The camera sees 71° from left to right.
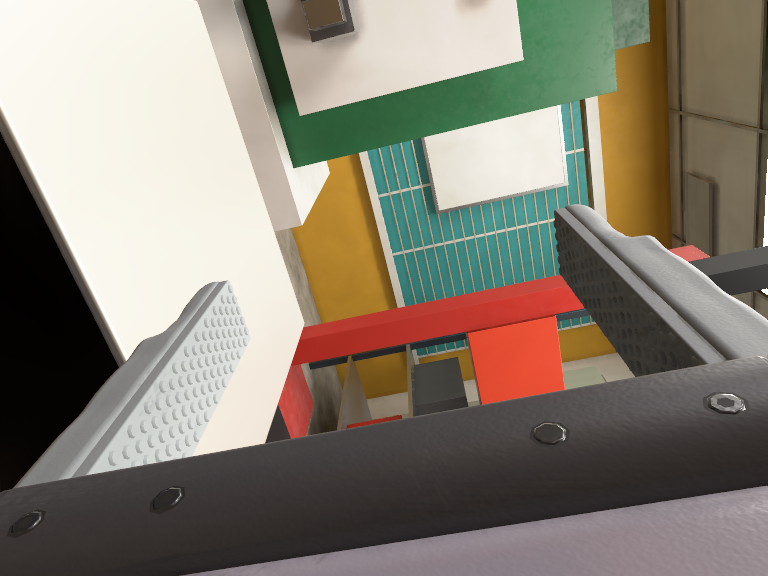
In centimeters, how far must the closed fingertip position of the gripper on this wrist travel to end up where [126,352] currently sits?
13.8

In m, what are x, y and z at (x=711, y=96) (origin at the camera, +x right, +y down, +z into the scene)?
(2.304, -1.347, 3.809)

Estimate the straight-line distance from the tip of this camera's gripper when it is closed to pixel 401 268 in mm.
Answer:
4898

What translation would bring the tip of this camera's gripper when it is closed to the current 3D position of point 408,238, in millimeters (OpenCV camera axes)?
(221, -450, 4772)

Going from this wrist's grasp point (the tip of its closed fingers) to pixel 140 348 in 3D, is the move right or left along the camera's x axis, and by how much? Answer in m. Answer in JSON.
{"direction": "left", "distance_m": 0.070}

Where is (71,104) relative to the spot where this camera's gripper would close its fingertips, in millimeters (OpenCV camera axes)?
(-144, -79, 57)

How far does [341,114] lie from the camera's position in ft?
7.51

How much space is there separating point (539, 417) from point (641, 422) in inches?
0.47

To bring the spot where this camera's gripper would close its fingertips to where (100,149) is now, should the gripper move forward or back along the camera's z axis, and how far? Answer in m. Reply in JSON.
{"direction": "forward", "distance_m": 0.072}

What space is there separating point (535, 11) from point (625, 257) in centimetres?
232.5

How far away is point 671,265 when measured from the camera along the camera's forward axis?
0.396 ft

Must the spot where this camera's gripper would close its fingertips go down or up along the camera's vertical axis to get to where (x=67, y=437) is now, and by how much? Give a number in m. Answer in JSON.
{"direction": "down", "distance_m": 0.035}

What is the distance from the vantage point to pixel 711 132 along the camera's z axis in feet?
12.81

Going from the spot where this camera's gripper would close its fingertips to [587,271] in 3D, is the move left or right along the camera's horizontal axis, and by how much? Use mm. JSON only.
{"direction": "right", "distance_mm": 53}

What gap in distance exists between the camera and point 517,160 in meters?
4.60

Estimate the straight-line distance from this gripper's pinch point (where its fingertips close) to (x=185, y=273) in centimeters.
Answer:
17.8

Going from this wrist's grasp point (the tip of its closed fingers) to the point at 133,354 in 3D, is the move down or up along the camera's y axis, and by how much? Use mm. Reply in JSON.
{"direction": "down", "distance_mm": 22}

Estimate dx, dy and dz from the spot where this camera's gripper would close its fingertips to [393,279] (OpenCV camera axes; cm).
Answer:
(8.6, -7.6, 488.3)

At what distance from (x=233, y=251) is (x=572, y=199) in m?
4.79

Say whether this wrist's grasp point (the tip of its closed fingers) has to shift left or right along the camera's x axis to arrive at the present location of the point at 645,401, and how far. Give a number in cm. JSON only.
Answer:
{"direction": "right", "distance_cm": 2.9}
